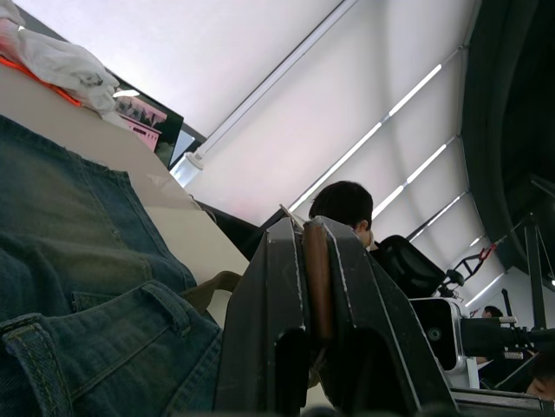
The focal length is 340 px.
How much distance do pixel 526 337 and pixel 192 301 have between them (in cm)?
27.3

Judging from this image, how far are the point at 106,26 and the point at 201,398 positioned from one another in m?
0.91

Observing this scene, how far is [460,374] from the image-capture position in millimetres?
193

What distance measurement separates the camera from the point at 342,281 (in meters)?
0.07

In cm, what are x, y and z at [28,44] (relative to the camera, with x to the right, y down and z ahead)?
(-36.5, -23.8, 49.3)

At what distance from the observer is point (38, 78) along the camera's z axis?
0.52 m

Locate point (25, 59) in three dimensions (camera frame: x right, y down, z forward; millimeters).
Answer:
(-365, -214, 488)

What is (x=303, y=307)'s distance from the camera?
2.45 inches

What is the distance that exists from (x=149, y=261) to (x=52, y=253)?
0.10 meters

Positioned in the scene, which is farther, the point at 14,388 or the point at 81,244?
the point at 81,244

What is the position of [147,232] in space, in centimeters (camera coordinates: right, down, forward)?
(-16.1, 3.1, 42.3)

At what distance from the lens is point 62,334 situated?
18.3cm

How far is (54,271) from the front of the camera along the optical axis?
0.778 feet

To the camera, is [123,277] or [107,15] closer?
[123,277]

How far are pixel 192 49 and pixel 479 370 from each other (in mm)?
1130

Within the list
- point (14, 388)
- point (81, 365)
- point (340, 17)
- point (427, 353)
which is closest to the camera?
point (427, 353)

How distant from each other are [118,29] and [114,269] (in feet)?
2.64

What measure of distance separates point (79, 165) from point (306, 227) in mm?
412

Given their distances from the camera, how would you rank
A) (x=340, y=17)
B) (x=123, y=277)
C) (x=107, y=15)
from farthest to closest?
(x=340, y=17), (x=107, y=15), (x=123, y=277)

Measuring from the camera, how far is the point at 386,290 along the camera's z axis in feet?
0.22

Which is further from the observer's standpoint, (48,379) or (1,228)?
(1,228)

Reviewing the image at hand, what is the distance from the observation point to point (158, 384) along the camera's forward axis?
22.1cm

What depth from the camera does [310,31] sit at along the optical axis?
56.33 inches
